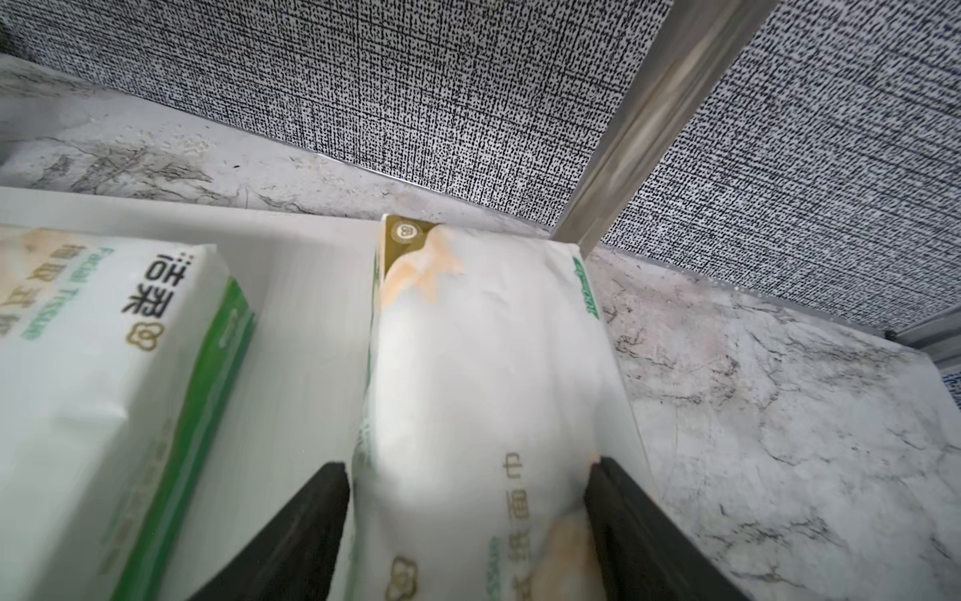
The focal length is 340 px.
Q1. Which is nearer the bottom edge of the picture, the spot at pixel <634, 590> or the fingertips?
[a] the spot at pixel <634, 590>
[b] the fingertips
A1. a

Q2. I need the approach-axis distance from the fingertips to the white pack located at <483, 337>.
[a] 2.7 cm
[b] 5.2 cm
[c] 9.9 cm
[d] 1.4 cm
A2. a

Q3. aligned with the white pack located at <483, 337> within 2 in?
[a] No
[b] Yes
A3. b

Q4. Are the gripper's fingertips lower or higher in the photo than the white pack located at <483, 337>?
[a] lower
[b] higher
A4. a

